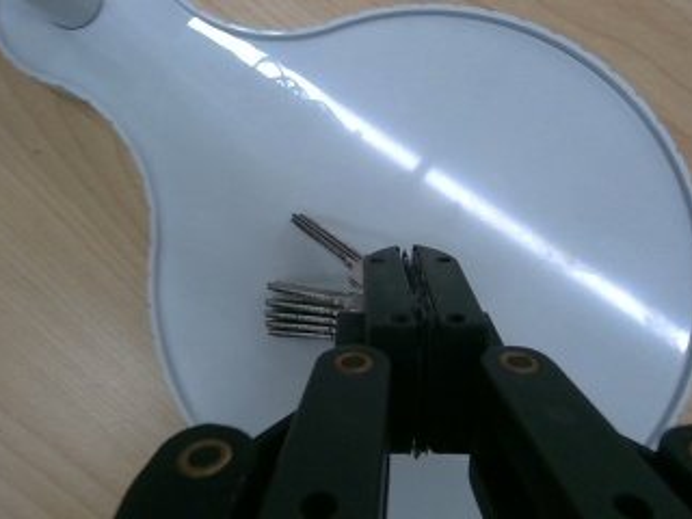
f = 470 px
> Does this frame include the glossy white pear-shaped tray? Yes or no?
Yes.
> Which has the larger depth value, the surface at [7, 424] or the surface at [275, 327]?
The surface at [7, 424].
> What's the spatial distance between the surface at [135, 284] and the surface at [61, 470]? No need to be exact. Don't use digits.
Three inches.
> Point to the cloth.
Can't see any cloth.
